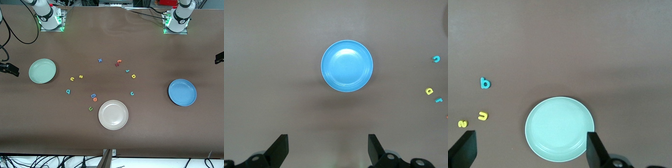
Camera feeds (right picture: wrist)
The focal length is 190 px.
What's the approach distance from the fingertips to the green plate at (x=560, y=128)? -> 379 mm
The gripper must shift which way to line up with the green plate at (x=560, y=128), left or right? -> Right
